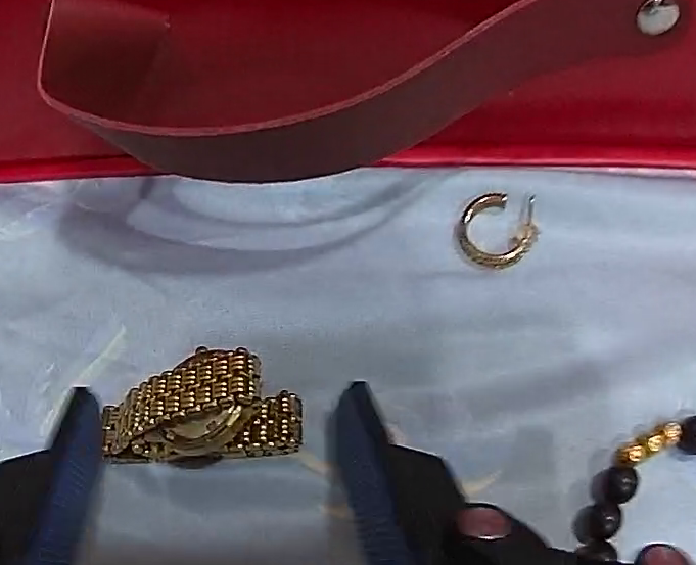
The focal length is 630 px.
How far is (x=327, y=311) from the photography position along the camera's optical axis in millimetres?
144

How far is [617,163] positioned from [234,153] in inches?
3.94

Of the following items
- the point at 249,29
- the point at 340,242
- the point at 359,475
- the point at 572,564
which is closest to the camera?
the point at 572,564

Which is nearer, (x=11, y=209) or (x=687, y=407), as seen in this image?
(x=687, y=407)

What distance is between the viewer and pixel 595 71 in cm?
13.3

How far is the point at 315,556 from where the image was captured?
116mm

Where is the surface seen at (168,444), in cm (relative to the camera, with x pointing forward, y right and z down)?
(12.3, -3.6, 3.4)

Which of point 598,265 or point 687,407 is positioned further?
point 598,265

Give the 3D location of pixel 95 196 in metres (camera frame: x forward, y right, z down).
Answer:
(0.170, -0.072, -0.025)

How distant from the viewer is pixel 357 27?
12.8cm

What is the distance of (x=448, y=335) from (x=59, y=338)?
9.4 cm

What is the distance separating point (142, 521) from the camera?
12.2 centimetres

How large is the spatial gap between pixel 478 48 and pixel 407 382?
68mm

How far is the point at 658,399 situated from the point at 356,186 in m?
0.089

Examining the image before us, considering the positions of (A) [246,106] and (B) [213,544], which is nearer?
(B) [213,544]

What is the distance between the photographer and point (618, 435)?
12.0 cm

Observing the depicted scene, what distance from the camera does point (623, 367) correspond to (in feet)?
0.416

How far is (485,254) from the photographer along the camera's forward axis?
145 millimetres

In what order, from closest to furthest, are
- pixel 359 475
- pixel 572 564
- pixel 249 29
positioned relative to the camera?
pixel 572 564, pixel 359 475, pixel 249 29

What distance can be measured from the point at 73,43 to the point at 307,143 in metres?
0.053

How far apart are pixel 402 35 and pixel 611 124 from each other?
0.059 m

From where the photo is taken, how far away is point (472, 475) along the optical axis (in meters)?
0.121

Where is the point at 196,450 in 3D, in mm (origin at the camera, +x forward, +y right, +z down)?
(124, -30, 35)
